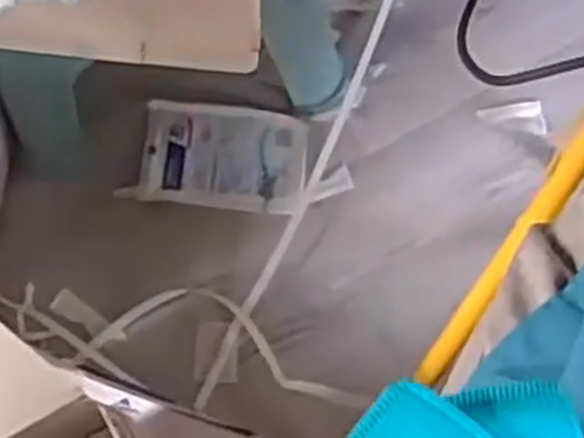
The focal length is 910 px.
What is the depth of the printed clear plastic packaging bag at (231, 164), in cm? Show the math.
Opposite edges: (143, 148), (306, 166)
Actual size ≈ 19.4 cm
Apparent size = √((306 - 143)² + (166 - 148)²) = 164 px
Distance from the camera = focal length × actual size / apparent size = 910 × 19.4 / 164 = 107.6 cm
